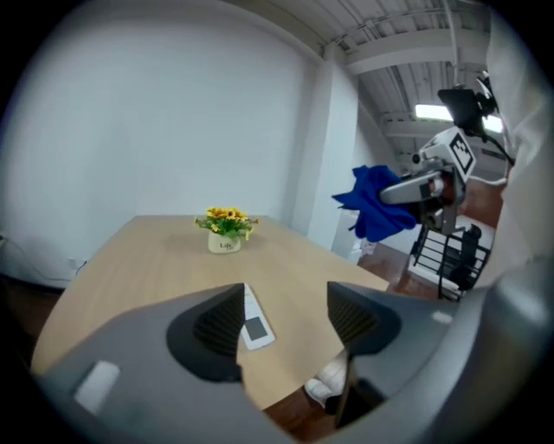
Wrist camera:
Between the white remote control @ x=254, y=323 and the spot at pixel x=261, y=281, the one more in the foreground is the white remote control @ x=254, y=323.
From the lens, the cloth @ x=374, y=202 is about 5.6 in away.
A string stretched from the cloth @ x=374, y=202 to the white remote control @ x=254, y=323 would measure 11.3 in.
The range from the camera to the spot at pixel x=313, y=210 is 43.6 in.
